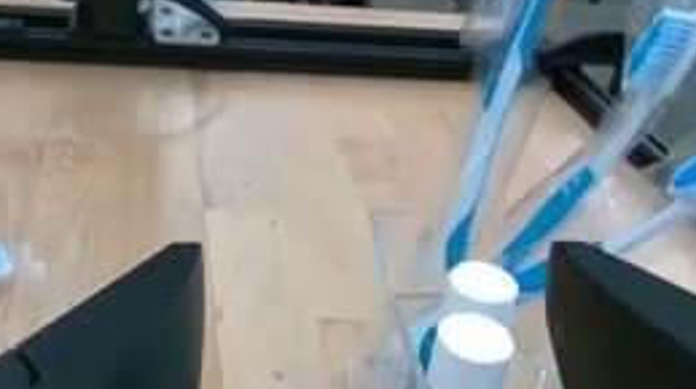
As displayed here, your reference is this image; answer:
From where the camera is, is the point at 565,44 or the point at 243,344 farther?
the point at 565,44

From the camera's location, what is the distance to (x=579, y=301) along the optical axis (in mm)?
98

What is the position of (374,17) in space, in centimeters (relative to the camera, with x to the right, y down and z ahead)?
(2.3, -16.3, 79.0)

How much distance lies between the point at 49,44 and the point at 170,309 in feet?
1.927

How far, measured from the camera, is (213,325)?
40.0cm

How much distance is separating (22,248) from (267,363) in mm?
142

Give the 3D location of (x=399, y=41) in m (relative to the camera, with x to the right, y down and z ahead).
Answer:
(0.042, -0.131, 0.738)

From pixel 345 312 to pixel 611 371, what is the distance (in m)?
0.335

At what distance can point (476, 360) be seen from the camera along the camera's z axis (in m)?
0.261

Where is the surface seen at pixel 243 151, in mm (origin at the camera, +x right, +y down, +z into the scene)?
(-68, -28, 550)

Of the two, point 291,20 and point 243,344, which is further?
point 291,20

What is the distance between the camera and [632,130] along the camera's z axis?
0.285m

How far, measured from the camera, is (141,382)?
0.078 m

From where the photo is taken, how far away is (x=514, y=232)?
1.022ft

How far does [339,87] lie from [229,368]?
33.3 cm

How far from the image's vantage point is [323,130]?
1.952ft

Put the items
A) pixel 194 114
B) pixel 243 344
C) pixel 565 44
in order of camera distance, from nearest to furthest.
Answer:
1. pixel 243 344
2. pixel 194 114
3. pixel 565 44

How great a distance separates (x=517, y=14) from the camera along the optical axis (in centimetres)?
27.4

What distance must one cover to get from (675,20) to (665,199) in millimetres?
59

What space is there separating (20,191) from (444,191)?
9.87 inches

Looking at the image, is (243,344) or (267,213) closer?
(243,344)

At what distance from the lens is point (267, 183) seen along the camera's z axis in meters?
0.520

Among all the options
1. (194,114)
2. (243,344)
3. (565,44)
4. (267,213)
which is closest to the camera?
(243,344)
